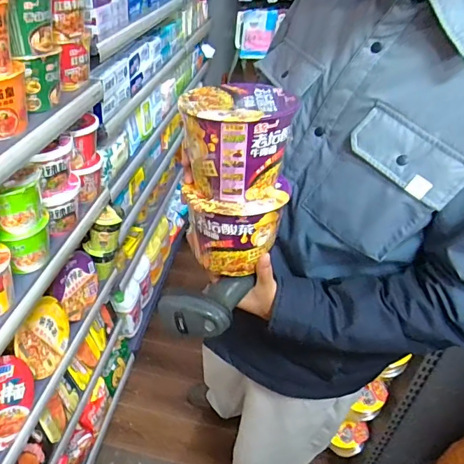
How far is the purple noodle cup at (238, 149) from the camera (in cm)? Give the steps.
Edges: (178, 108), (297, 108)
Actual size ≈ 14.2 cm
Size in the image = 297 - 178 = 119 px
Focal length ≈ 420 px
Depth = focal length · actual size / size in the image = 420 · 14.2 / 119 = 50.1 cm
